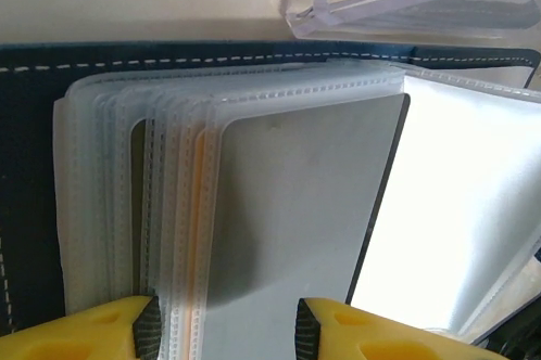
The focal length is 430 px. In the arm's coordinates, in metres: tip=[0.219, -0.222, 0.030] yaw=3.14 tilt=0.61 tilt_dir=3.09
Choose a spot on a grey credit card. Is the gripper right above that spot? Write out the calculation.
Grey credit card: pixel (301, 222)
Going straight down, the gripper lands at: (225, 314)
Offset right in the image ≈ 0.021 m
Offset up in the image ≈ 0.016 m
Image right, in the arm's axes = (cos(yaw), sin(yaw)) = (cos(3.14), sin(3.14)) = (-1.000, 0.002)
Image up, in the arm's axes = (-sin(yaw), cos(yaw)) = (-0.002, -1.000)
Move = offset right × image right + offset up × image up = 0.021 × (-1.000, 0.002) + 0.016 × (-0.002, -1.000) = (-0.021, -0.016) m
Target = tip + move = (0.219, -0.222) + (-0.021, -0.016) = (0.198, -0.238) m
Length of the move = √((-0.021)² + (-0.016)²) = 0.026 m
Lined up (within 0.02 m)? 0.026 ≥ 0.02, so no
